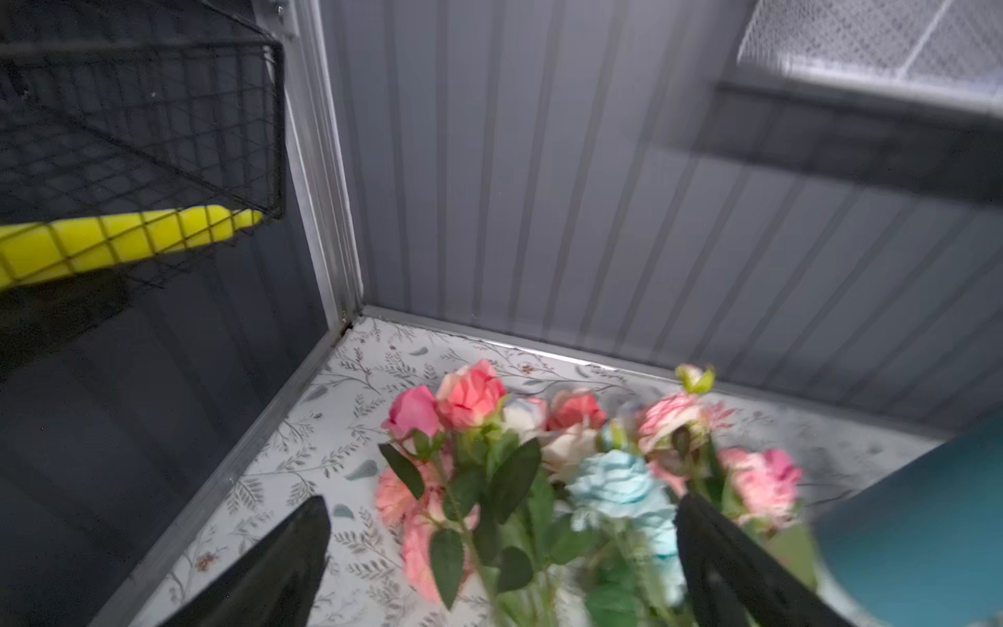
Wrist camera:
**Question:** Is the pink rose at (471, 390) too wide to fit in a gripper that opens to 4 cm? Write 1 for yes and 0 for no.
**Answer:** 1

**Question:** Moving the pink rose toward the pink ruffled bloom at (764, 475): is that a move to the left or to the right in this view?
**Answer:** right

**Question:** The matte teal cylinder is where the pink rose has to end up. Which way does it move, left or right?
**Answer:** right

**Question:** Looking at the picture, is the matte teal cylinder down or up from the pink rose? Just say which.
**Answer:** down

